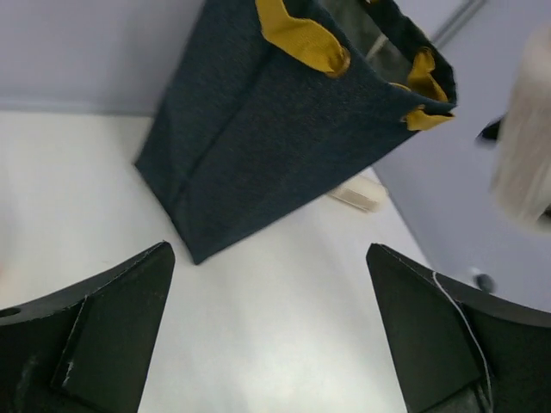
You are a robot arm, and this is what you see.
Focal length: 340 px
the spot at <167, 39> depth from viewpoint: 532 mm
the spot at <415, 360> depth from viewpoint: 102 mm
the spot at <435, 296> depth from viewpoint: 89 mm
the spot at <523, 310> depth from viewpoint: 78 mm
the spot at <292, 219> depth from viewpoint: 685 mm
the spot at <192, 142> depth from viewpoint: 418 mm
